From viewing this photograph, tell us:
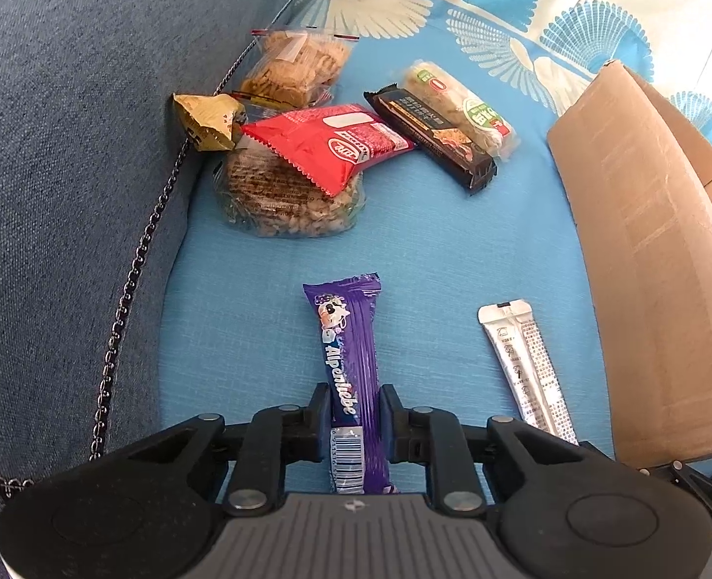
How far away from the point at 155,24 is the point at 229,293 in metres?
0.138

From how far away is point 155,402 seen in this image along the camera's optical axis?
14.3 centimetres

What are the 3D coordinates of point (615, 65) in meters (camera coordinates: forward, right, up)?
(0.225, 0.240, 0.212)

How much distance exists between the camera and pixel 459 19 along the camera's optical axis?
39.1 cm

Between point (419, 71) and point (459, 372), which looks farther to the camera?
point (419, 71)

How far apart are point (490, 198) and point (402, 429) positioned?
22.2 centimetres

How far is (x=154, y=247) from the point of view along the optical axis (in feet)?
0.502

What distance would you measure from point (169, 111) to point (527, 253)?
247 millimetres

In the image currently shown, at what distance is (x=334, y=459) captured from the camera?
0.131m

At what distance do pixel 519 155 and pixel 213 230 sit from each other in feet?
0.917

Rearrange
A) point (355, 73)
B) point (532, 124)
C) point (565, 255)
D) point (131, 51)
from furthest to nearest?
point (532, 124) > point (355, 73) > point (565, 255) > point (131, 51)

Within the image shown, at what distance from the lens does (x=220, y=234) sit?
19.8 centimetres

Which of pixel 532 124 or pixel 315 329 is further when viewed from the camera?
pixel 532 124

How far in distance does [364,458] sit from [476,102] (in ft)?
0.965

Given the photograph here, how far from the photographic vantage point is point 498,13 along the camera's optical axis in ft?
1.256

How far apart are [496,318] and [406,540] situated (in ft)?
0.596

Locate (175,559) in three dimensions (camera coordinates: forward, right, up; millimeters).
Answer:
(40, -28, -42)

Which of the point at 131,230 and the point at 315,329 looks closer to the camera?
the point at 131,230

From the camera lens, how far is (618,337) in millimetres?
219

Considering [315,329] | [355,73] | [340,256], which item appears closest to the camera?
[315,329]

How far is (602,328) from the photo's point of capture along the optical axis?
0.237 m

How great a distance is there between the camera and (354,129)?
0.206 m

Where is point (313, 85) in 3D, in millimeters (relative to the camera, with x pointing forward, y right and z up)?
(230, -30, 145)
